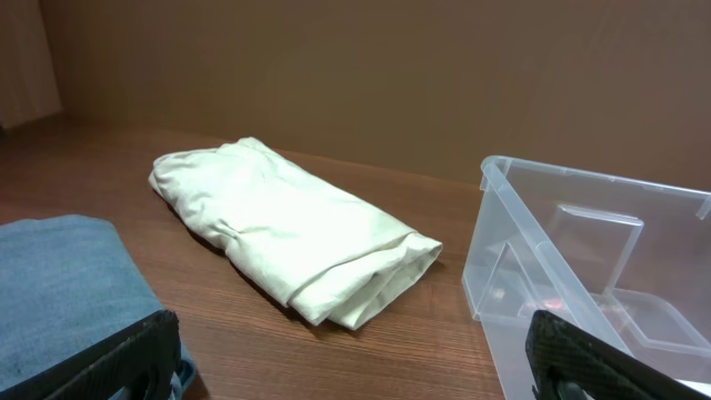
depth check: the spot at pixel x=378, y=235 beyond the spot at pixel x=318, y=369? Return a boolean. true
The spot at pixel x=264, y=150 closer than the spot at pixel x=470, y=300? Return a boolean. false
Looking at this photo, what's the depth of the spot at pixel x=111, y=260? about 28.5 centimeters
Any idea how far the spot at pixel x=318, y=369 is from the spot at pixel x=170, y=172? about 28.2 centimeters
